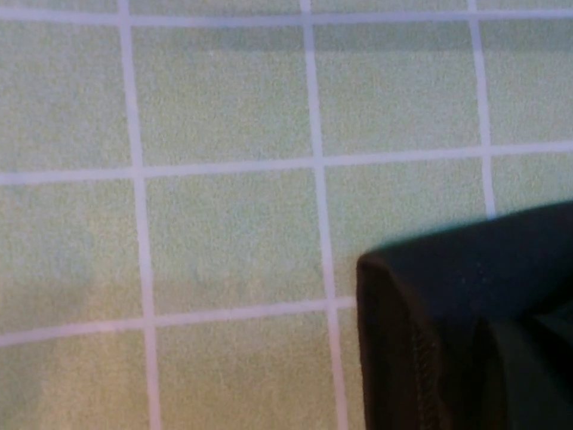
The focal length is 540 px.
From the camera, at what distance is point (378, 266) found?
141mm

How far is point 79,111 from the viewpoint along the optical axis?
0.138 m

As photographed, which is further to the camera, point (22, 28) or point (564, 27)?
point (564, 27)

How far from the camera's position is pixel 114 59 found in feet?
0.459

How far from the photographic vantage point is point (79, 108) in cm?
13.8

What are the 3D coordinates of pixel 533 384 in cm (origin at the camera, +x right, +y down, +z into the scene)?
(4.1, 2.8, 8.9)

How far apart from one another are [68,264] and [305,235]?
0.197 ft

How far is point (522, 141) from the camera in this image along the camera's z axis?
151mm

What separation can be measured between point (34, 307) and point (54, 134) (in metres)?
0.043

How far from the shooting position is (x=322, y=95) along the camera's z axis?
14.7cm

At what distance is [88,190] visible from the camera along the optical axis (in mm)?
138

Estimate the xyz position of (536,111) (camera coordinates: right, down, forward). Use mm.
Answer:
(71, -30, 151)

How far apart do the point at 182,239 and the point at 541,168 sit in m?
0.102

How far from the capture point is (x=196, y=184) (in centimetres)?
14.2

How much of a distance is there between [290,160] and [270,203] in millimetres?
13

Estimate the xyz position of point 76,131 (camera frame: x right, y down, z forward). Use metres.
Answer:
(-0.052, -0.021, 0.138)

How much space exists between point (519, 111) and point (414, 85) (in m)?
0.031

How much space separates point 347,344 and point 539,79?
0.304ft

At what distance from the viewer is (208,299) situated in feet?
0.462
